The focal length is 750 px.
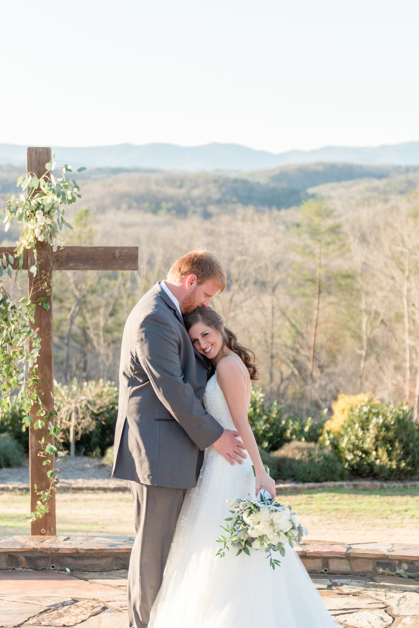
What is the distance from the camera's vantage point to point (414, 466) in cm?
1105

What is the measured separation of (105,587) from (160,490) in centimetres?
118

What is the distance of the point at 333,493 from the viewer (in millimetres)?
10111

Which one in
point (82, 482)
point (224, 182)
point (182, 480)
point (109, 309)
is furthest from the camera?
point (224, 182)

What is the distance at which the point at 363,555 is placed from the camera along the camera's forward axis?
447cm

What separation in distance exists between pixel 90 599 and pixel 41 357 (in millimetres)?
1544

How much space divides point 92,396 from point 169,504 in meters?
8.86

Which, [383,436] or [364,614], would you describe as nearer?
[364,614]

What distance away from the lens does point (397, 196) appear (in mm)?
37790

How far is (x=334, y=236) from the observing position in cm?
3013

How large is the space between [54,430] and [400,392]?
21.1 meters

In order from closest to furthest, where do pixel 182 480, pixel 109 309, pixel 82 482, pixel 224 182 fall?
1. pixel 182 480
2. pixel 82 482
3. pixel 109 309
4. pixel 224 182

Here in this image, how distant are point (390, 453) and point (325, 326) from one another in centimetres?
1944

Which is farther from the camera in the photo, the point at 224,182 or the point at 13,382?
the point at 224,182

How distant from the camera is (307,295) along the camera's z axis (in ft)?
99.6

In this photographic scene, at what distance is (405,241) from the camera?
25621 millimetres

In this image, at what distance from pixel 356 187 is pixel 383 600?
1680 inches

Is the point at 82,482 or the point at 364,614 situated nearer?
the point at 364,614

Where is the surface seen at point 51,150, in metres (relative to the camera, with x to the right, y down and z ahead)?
(-0.99, -1.02, 4.73)

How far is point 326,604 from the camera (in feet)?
13.1

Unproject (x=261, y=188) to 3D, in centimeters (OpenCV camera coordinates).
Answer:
(294, -702, 4241)

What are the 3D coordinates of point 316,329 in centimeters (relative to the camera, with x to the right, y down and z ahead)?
(428, 65, 3004)

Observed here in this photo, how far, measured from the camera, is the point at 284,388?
98.5 ft
